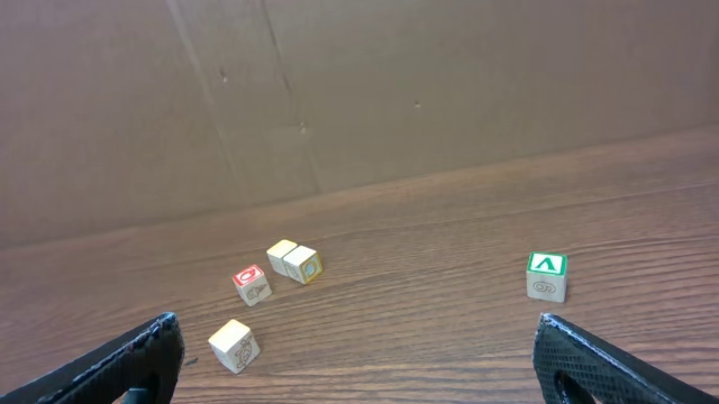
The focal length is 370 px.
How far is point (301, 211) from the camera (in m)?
0.608
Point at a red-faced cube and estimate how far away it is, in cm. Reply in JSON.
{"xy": [251, 279], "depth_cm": 40.8}
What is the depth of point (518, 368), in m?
0.270
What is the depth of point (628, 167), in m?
0.482
